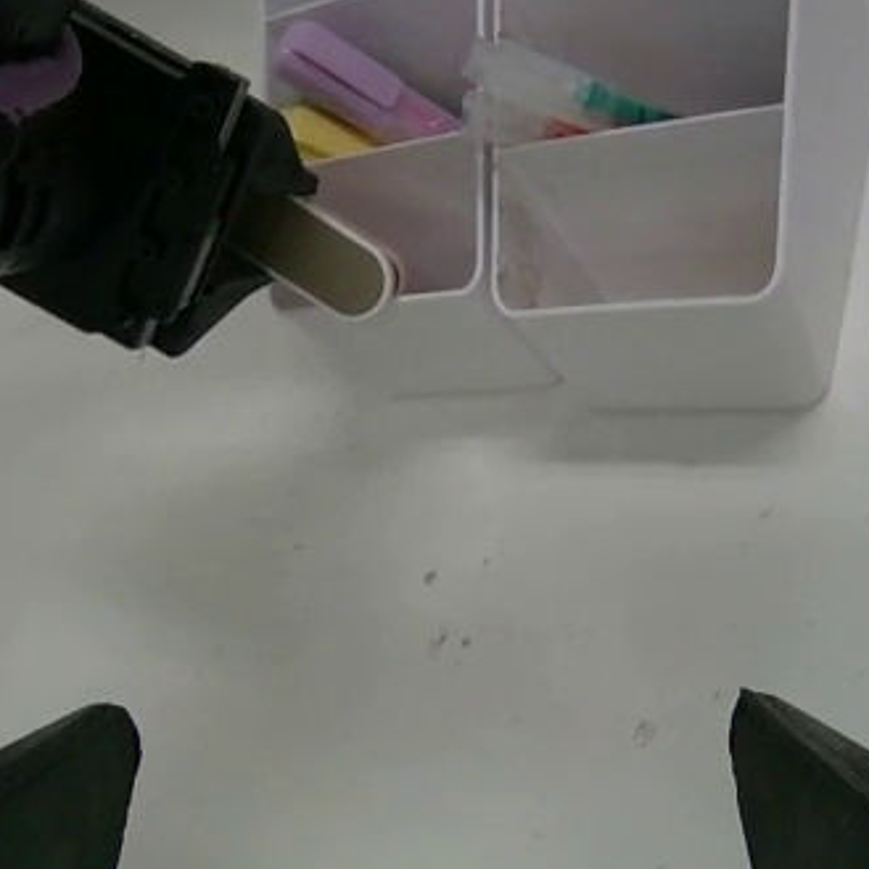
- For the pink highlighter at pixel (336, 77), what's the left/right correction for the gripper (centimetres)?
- left 3.9 cm
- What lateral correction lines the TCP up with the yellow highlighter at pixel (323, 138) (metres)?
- left 0.045 m
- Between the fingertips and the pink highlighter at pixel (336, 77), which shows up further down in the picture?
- the fingertips
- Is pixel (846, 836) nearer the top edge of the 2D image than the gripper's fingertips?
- no
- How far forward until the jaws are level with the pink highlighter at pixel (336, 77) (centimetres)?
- 29.1 cm
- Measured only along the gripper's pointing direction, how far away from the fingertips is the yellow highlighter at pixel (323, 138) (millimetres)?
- 286 mm
